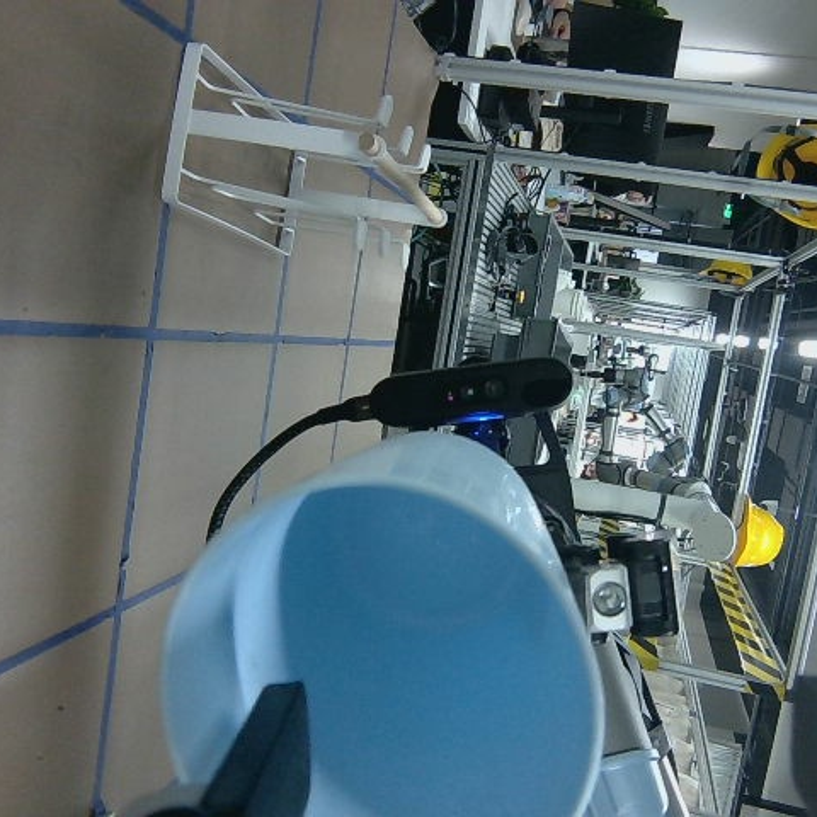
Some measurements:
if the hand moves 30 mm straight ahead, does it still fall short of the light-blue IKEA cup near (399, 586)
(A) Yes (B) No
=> A
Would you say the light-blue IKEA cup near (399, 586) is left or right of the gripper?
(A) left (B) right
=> A
